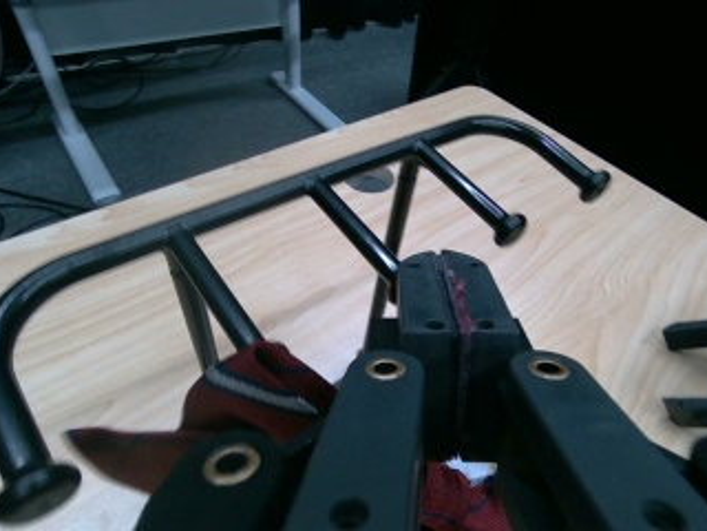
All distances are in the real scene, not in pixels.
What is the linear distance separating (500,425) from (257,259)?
1.050ft

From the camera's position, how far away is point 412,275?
10.5 centimetres

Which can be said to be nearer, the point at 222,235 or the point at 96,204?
the point at 222,235

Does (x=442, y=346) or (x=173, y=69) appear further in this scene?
(x=173, y=69)

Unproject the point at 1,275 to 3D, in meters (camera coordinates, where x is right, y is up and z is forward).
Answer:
(-0.248, -0.007, 0.358)

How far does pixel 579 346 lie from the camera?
34.5 cm

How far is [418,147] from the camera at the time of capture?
6.67 inches

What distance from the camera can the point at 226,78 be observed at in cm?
186.6

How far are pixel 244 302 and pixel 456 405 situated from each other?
28.9 cm

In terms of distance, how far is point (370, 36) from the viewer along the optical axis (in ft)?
7.413

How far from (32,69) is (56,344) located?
70.16 inches

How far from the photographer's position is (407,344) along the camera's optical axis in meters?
0.081

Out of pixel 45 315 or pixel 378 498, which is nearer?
pixel 378 498

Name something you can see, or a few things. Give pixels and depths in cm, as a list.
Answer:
- cloth (255, 383): 9.0 cm

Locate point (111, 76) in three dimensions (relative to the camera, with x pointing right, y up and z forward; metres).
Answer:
(-0.874, 0.687, 1.809)

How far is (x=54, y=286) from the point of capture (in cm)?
11.9

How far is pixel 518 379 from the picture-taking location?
6.9cm

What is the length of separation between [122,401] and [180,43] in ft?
6.413
